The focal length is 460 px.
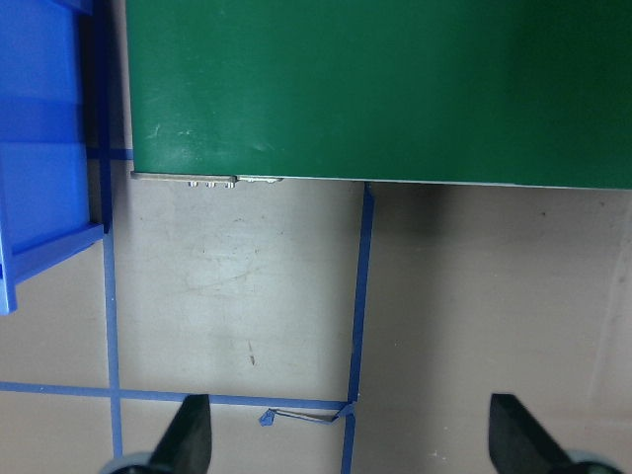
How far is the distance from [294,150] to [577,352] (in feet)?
1.12

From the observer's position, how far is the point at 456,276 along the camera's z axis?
432 millimetres

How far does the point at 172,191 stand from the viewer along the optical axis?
1.367 ft

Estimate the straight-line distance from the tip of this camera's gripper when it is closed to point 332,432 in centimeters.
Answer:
33.9

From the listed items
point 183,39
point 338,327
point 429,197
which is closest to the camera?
point 183,39

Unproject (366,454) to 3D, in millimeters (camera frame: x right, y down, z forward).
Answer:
(50, 223, 474)

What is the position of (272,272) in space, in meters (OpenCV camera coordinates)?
(-0.044, 0.031, 0.433)

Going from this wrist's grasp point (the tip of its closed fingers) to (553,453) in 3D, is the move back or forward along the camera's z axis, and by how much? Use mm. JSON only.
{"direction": "back", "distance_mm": 50}

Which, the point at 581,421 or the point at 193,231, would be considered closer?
the point at 193,231

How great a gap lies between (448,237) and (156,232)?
0.27m

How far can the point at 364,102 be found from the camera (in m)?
0.33

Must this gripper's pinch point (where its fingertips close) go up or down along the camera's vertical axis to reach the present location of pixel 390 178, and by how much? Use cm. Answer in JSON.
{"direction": "up", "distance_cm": 10.3}

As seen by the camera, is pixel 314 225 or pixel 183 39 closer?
pixel 183 39

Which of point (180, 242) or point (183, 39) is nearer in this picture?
point (183, 39)

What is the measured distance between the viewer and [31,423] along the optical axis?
470 millimetres

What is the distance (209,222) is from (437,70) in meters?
0.23

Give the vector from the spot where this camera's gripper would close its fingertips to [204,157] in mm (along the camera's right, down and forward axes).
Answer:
(-97, -118, 180)

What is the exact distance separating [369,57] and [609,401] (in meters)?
0.41

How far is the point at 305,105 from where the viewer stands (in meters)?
0.33

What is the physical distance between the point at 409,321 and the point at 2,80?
373 millimetres

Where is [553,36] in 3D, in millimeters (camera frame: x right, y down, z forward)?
(166, -143, 323)

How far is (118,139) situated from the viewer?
40.6cm

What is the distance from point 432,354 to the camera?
1.473 feet

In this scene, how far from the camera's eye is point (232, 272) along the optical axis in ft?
1.42

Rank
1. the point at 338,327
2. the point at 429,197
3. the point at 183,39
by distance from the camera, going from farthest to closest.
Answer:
the point at 338,327 > the point at 429,197 > the point at 183,39

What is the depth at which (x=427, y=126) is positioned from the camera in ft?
1.10

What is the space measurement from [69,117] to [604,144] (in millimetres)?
417
